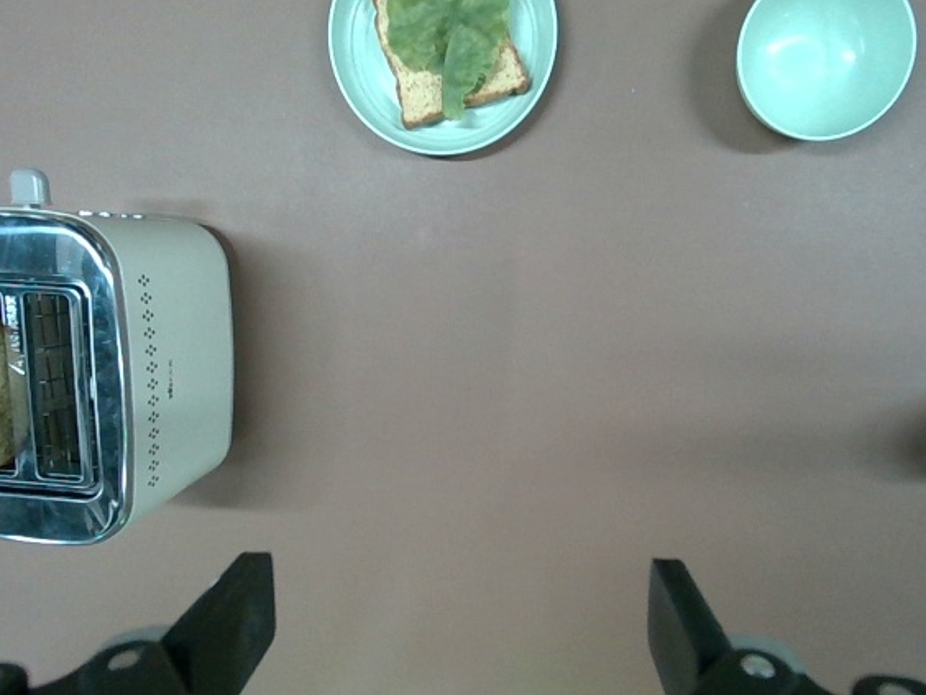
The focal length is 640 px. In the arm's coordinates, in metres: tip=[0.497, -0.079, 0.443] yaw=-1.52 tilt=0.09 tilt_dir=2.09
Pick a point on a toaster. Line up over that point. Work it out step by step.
Toaster: pixel (105, 354)
Going straight down, the gripper lands at: (530, 356)
Gap right in the picture ≈ -0.300 m
Gap up in the picture ≈ 0.027 m
Picture right, in the arm's axes = (cos(yaw), sin(yaw)) = (cos(-1.52), sin(-1.52)) = (0.051, -0.999)
Picture up, in the arm's axes = (-sin(yaw), cos(yaw)) = (0.999, 0.051)
Move = gap right * picture right + gap up * picture up = -0.300 * (0.051, -0.999) + 0.027 * (0.999, 0.051) = (0.012, 0.301) m
Goal = tip + move = (0.497, -0.079) + (0.012, 0.301) = (0.509, 0.222) m
Length of the move = sqrt(0.012^2 + 0.301^2) = 0.301 m
Lined up already (within 0.02 m)? 0.301 >= 0.02, so no
